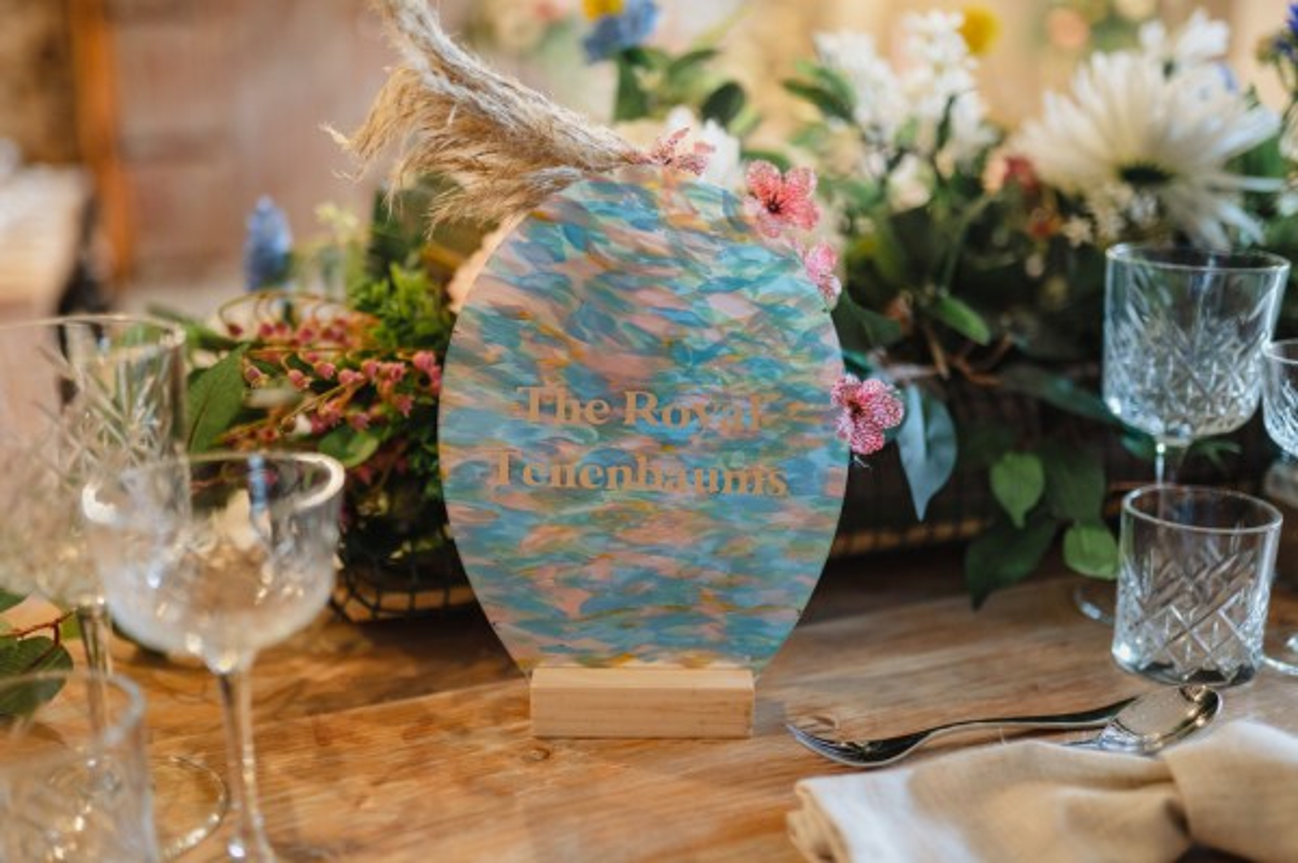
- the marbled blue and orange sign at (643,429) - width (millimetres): 172
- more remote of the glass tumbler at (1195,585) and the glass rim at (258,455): glass tumbler
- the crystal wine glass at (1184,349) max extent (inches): 7.4
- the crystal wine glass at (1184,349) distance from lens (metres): 1.007
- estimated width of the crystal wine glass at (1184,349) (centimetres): 7.9
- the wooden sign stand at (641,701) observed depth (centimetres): 90.5
